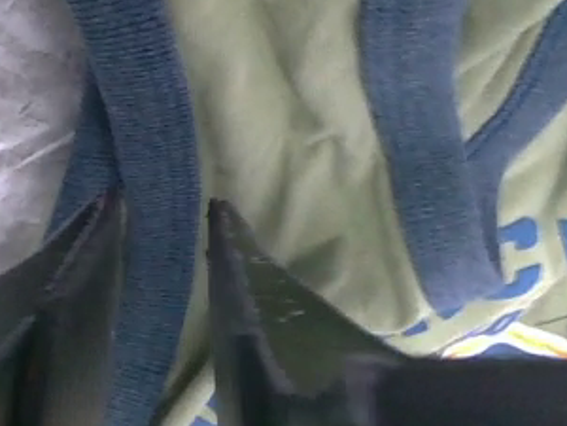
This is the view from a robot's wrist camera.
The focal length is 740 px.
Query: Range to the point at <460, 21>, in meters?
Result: The depth is 0.137 m.
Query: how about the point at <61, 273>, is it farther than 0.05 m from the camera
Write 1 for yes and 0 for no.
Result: 1
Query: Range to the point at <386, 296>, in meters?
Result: I'd estimate 0.181 m.
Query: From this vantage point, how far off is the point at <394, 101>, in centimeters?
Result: Around 14.6 cm.
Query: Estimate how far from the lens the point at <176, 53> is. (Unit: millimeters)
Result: Approximately 132 mm.
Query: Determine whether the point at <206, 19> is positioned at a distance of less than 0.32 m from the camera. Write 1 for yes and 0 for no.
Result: 1
